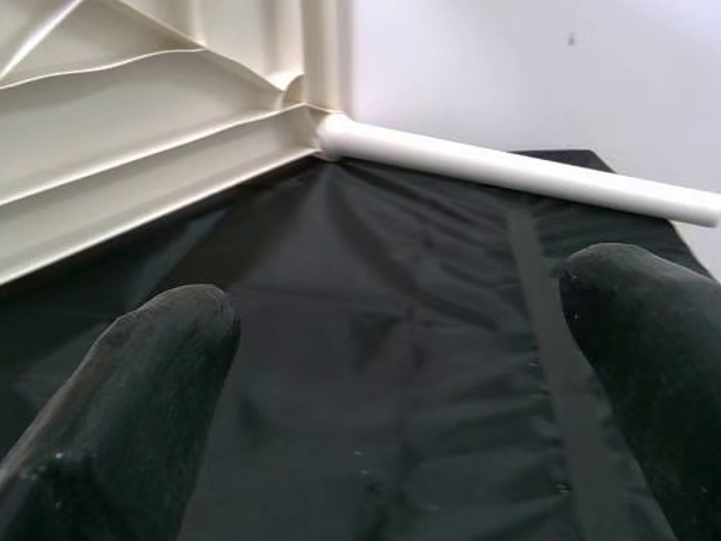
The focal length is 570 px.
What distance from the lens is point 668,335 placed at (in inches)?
2.94

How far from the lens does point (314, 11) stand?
509 mm

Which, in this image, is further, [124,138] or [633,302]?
[124,138]

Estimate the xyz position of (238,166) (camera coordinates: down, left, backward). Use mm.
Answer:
(-93, 109, -502)

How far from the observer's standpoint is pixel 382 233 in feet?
1.371

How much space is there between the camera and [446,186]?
1.533ft

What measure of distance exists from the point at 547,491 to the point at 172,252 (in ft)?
0.995

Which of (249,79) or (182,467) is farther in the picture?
(249,79)

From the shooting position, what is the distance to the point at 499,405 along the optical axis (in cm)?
24.7

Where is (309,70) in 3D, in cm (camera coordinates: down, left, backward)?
(-19.0, 4.9, -53.5)

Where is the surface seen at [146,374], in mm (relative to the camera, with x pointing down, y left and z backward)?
(13, 27, -71)

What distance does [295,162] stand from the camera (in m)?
0.549

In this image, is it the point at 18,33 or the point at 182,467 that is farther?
the point at 18,33

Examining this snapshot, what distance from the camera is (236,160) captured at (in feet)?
1.636

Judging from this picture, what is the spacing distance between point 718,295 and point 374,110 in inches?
20.69

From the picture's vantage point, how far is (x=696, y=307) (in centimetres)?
7.4

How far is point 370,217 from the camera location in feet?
1.449

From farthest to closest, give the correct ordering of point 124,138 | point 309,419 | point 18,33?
point 124,138
point 18,33
point 309,419

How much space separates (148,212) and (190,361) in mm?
391

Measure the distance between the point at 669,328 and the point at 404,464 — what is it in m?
0.174

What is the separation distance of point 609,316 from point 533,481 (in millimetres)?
139

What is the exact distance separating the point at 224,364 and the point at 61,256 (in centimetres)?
35.4

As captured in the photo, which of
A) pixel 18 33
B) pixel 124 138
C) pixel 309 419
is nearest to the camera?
pixel 309 419
